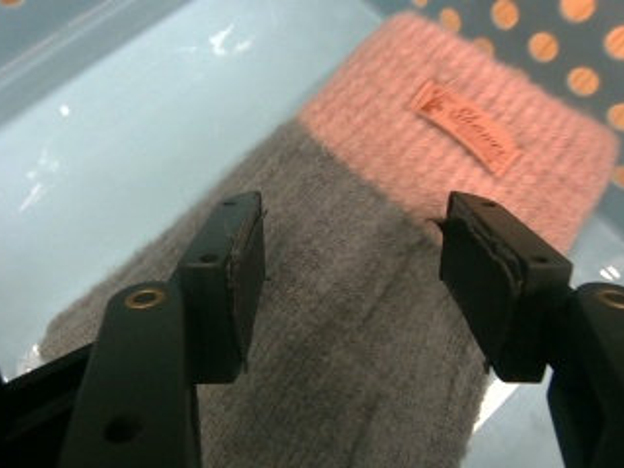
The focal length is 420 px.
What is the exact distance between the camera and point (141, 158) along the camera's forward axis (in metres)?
0.153

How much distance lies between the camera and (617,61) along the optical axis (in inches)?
4.18

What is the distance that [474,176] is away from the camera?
117 mm

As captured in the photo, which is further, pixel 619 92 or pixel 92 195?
pixel 92 195

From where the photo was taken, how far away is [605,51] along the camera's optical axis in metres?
0.107

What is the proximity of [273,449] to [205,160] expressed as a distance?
0.318ft

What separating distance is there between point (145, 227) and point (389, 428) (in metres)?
0.101

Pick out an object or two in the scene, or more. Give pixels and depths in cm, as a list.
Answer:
- grey knit [348,256]: 12.1 cm

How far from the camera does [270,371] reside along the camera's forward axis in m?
0.117

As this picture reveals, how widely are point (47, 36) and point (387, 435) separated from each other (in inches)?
7.09

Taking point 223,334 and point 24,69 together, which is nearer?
point 223,334

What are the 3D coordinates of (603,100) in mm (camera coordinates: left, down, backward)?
(-82, -38, -116)

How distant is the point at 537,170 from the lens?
0.117 m

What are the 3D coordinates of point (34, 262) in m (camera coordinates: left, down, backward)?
(0.093, 0.009, -0.144)

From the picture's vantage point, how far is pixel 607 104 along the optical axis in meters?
0.116

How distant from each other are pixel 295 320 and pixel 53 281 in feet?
0.281

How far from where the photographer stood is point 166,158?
0.153 meters
